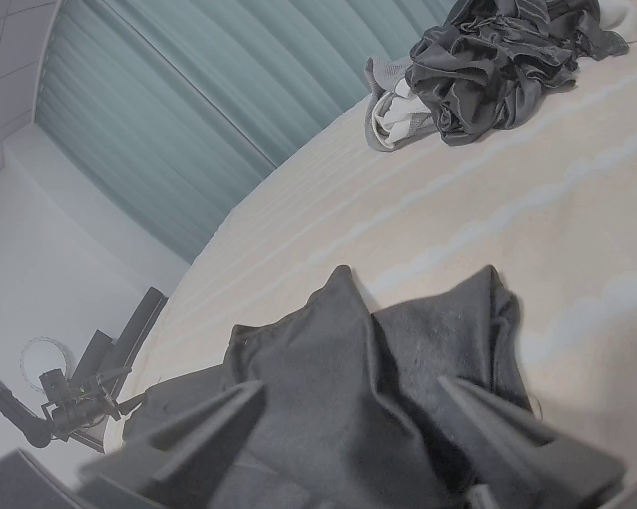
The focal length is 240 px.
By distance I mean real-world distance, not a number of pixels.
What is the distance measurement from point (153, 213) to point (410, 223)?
2.527 metres

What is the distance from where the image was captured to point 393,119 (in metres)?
0.272

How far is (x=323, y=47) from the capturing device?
1.083m

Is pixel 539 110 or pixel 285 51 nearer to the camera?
pixel 539 110

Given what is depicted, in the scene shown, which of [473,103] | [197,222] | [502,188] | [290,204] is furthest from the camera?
[197,222]

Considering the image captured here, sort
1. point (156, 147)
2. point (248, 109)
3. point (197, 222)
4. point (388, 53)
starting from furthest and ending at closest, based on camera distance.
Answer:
point (197, 222) → point (156, 147) → point (248, 109) → point (388, 53)

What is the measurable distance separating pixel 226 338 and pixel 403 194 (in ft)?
0.905

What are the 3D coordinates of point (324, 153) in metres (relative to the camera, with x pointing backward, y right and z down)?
(-0.590, 0.013, -0.258)

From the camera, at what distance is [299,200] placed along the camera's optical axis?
1.481ft

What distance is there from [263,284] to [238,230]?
50.3cm

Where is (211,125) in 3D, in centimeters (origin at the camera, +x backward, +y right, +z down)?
(-147.0, -74.4, -87.9)

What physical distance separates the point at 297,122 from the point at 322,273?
145.4 cm

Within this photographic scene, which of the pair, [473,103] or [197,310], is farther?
[197,310]

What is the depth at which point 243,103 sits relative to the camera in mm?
1357

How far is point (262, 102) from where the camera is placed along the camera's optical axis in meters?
1.342

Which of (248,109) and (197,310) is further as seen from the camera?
(248,109)

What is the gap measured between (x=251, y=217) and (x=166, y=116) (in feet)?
4.705

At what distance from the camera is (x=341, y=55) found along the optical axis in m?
1.096

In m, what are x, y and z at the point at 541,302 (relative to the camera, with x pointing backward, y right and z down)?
(-0.079, 0.099, 0.021)

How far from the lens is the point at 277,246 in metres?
0.373

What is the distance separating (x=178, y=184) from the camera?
1.816 meters

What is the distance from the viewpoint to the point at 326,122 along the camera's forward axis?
53.99 inches

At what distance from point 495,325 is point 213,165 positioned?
1.940 metres
